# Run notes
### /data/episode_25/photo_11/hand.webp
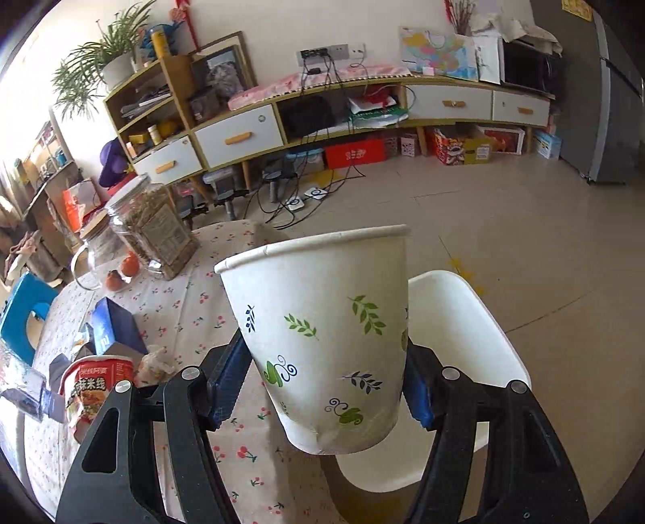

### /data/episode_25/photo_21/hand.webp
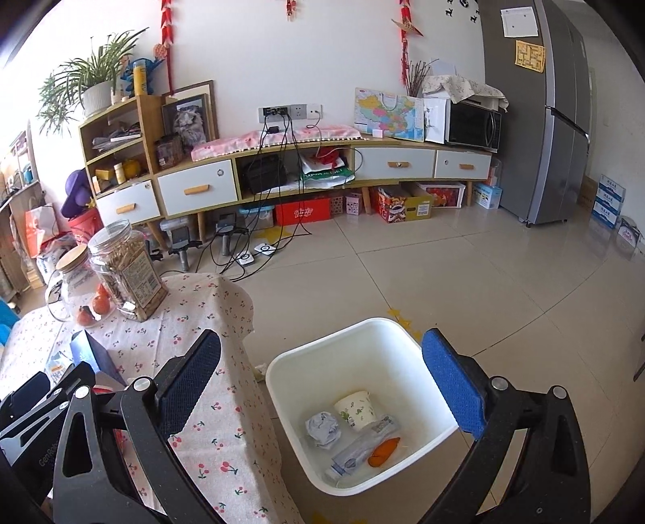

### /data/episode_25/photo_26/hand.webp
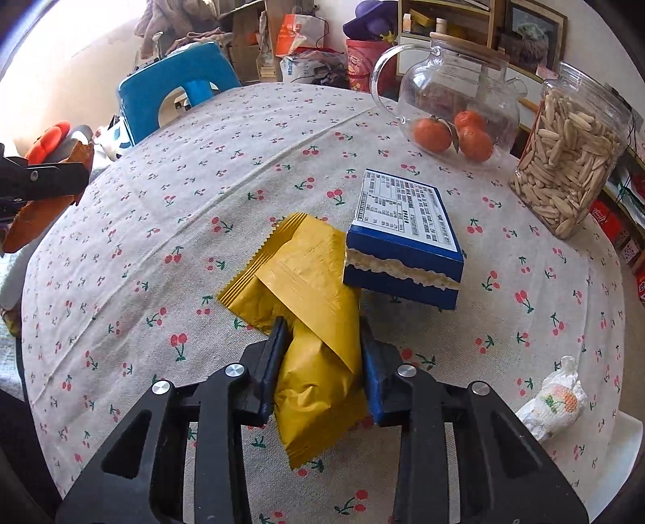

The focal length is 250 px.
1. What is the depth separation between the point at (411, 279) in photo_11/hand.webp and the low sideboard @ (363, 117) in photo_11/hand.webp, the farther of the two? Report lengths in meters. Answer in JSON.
{"answer_m": 0.595}
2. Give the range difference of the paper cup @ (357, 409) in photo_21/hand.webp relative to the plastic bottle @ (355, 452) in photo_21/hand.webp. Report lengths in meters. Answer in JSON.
{"answer_m": 0.063}
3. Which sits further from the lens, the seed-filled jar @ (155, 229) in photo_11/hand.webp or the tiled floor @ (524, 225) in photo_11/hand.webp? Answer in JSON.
{"answer": "tiled floor"}
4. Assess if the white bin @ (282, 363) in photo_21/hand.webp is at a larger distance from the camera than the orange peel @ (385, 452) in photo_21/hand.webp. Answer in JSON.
{"answer": false}
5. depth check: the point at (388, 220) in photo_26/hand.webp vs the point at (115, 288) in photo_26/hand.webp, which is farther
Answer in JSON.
{"answer": "point at (115, 288) in photo_26/hand.webp"}
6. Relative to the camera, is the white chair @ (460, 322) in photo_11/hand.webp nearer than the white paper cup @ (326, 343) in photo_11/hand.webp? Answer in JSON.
{"answer": false}
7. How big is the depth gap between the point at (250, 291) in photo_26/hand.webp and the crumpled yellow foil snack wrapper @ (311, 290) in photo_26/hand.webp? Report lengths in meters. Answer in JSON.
{"answer_m": 0.023}
